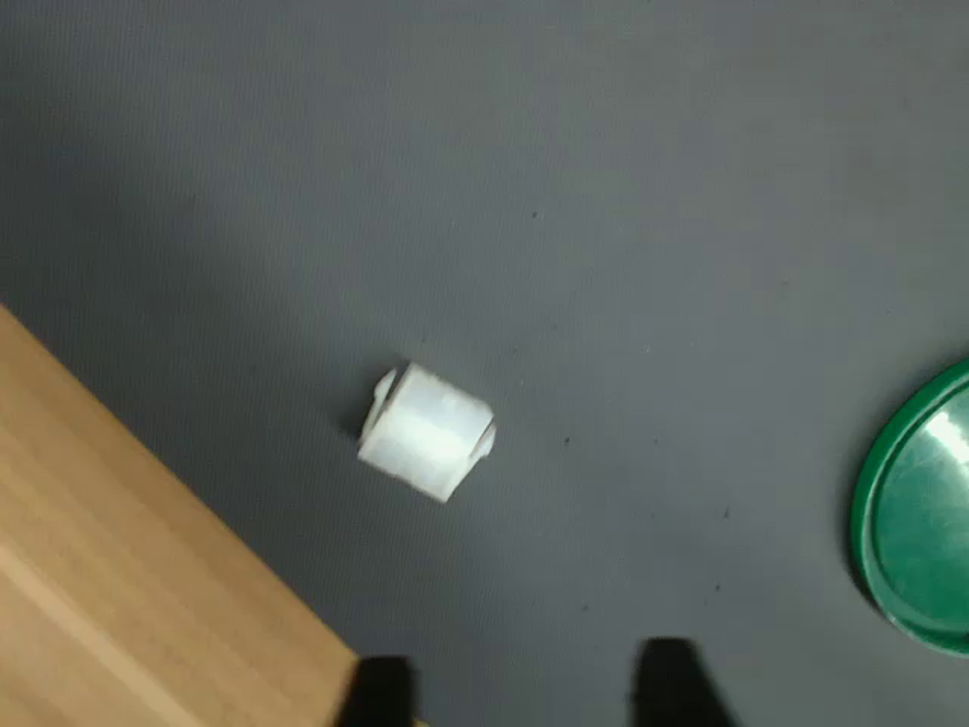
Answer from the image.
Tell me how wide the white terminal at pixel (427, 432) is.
Something like 3.0 cm.
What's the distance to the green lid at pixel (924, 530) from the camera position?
Looks like 24.7 cm.
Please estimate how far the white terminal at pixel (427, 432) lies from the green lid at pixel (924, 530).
The distance is about 13.7 cm.
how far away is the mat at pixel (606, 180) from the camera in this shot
About 21.8 cm from the camera.
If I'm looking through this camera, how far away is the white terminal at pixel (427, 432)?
Somewhere near 21.9 cm.
